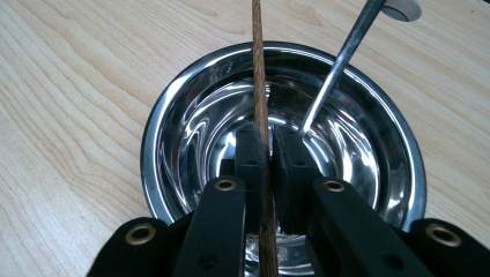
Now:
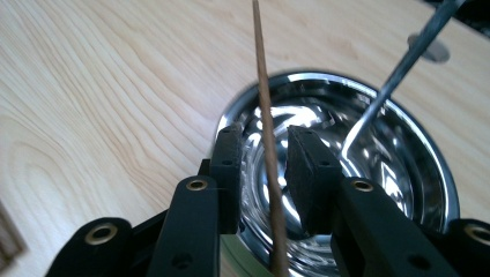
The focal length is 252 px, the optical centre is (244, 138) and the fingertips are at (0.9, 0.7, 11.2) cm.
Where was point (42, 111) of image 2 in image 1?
out of view
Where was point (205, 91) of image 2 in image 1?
[151, 79]
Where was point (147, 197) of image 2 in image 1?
[90, 206]
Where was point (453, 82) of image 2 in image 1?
[425, 41]
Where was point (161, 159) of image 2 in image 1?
[104, 161]
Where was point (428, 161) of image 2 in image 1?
[392, 131]
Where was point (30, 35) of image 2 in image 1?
out of view
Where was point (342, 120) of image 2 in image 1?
[300, 95]
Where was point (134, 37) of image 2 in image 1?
[67, 26]
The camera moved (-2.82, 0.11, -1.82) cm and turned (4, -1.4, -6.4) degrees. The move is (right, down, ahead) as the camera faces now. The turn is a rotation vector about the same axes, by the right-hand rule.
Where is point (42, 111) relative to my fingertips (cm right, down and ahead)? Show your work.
Match in image 1: out of view, so can't triangulate
Depth: about 19.0 cm
Right of the camera: about -15.4 cm
Down from the camera: about -2.0 cm
From the fingertips = (right, down, depth) - fingertips = (-15.4, -2.0, 19.0) - (0.9, 0.7, 11.2) = (-16.3, -2.7, 7.8) cm
Would closing now pinch that exact spot? no
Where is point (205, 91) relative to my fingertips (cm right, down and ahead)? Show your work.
Match in image 1: (151, 79)
Lens distortion: small
Corrected for the turn = (151, 79) rotated by (-4, 1.4, 6.4) degrees = (165, 88)
Parallax in x = 165 - 205 = -40 px
Pixels from centre = 165 - 244 = -79 px
Depth = (focal length * move right - pixels from centre * move ahead) / parallax = (252 * (-2.82) - (-79) * (-1.82)) / (-40) = (-710.64 - 143.78) / (-40) = -854.42 / (-40) = 21.4 cm
Right of the camera = (x - centre x) * depth / focal length = (205 - 244) * 21.4 / 252 = -3.3 cm
Down from the camera = (y - centre y) * depth / focal length = (91 - 138) * 21.4 / 252 = -4.0 cm
From the fingertips = (right, down, depth) - fingertips = (-3.3, -4.0, 21.4) - (0.9, 0.7, 11.2) = (-4.2, -4.7, 10.2) cm
Would closing now pinch that exact spot? no
